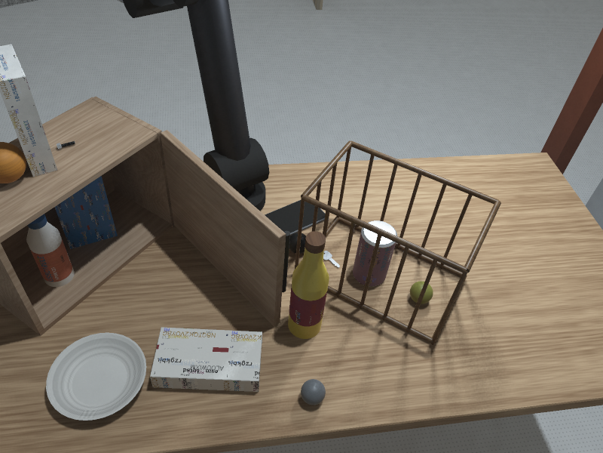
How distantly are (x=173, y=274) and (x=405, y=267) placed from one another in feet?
1.494

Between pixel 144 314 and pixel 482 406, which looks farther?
pixel 144 314

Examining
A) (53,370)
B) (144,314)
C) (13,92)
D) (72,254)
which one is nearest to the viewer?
(13,92)

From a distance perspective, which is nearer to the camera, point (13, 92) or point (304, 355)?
point (13, 92)

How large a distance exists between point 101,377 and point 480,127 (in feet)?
7.745

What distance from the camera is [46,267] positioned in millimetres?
932

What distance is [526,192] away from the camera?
1257 millimetres

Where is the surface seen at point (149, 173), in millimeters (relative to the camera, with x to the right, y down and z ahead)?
(-292, -102, 1029)

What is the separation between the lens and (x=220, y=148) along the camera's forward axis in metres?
1.047

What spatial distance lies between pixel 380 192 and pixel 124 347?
64.2 cm

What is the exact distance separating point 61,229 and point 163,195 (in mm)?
219

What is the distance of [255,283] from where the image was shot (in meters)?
0.928

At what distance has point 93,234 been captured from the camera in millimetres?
1034

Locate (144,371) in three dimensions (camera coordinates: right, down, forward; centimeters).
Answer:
(-25.2, 23.1, 85.6)

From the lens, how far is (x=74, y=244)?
103.0 cm

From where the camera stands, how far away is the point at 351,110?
108.43 inches

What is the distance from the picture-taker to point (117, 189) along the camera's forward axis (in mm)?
1147
